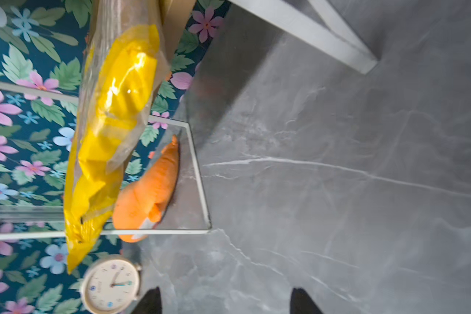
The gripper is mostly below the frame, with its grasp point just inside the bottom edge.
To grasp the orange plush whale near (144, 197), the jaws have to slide left.
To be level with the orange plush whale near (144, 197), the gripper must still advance 332 mm.
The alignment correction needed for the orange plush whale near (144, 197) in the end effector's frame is 146 mm left and 186 mm down.
